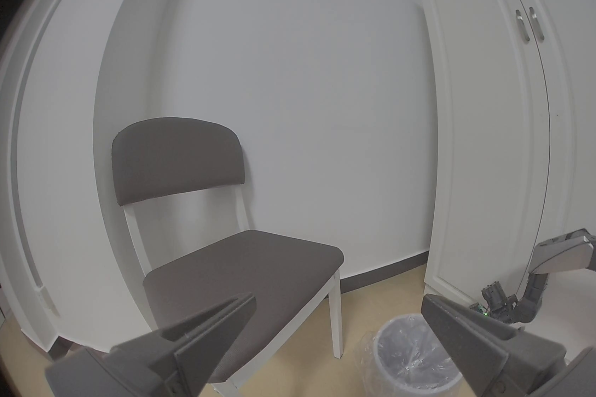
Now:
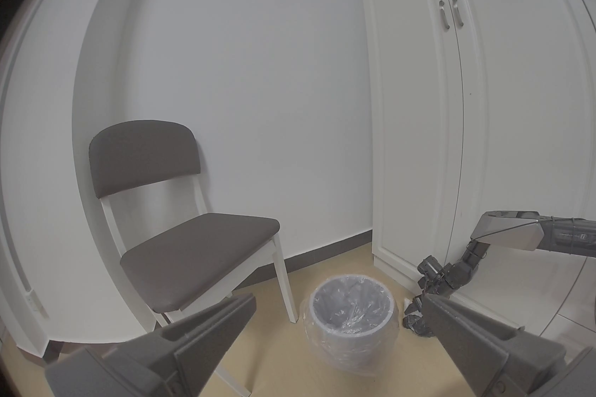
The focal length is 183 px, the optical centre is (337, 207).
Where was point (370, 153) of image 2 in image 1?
[426, 170]
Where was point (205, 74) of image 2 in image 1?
[253, 73]
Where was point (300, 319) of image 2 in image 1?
[346, 354]
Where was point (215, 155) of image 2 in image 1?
[262, 164]
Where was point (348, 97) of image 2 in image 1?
[406, 108]
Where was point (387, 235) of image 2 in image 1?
[447, 264]
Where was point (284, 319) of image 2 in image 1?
[327, 352]
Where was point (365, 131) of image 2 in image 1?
[422, 146]
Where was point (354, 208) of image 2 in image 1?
[405, 230]
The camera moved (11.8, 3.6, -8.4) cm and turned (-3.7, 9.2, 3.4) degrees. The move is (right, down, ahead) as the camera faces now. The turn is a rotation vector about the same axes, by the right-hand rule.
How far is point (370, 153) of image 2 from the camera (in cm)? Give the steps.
In image 1: (426, 170)
Lens distortion: too large to triangulate
Depth ≈ 104.1 cm
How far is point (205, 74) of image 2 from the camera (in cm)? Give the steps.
In image 1: (253, 73)
Lens distortion: too large to triangulate
Depth ≈ 52.5 cm
